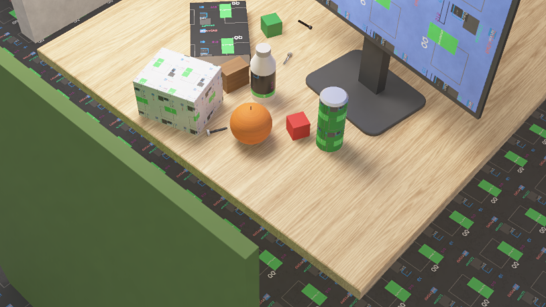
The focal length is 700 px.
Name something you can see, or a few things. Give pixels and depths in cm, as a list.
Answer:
- block [271, 25]: 156.7 cm
- book [219, 31]: 155.0 cm
- box [179, 91]: 133.7 cm
- cube [298, 126]: 136.3 cm

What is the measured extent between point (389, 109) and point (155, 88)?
1.554ft

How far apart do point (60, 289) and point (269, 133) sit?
0.556 m

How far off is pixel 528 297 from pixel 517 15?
2.563 feet

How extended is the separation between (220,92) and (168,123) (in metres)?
0.123

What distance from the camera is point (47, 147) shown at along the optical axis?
0.945m

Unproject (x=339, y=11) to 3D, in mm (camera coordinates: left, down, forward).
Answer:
(-134, -286, 1406)

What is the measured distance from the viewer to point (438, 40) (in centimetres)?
121.7

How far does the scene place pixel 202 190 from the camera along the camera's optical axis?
2157mm

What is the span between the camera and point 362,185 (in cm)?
131.4

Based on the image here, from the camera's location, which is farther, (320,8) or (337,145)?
(320,8)

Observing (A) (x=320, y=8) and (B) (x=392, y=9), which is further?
(A) (x=320, y=8)

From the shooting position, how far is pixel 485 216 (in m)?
2.103

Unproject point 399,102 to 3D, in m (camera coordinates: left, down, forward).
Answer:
(-0.262, -0.105, 1.446)

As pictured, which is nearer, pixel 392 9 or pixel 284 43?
pixel 392 9

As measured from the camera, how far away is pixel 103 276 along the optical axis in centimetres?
114.4

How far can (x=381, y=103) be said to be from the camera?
4.737 ft

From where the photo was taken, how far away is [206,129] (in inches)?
54.54
